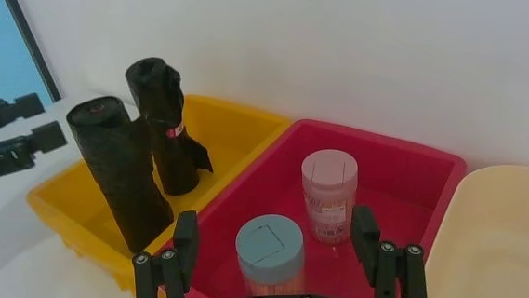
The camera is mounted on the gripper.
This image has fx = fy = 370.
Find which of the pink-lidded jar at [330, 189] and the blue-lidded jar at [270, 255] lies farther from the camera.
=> the pink-lidded jar
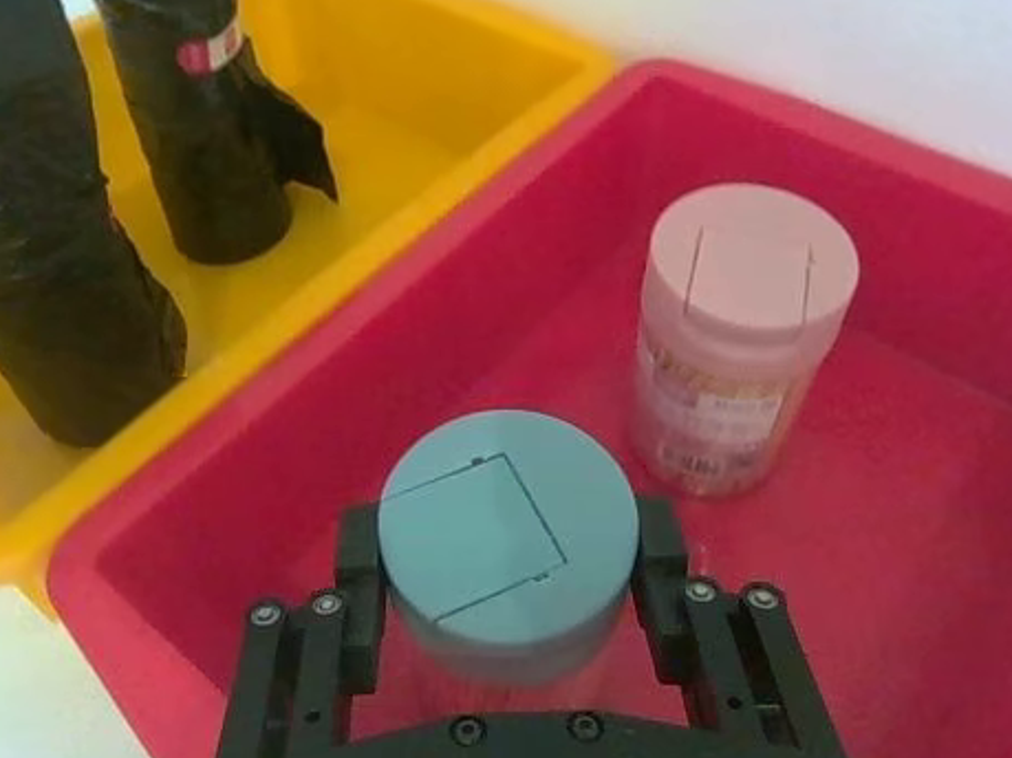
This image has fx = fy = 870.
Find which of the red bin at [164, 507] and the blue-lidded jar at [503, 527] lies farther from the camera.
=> the red bin
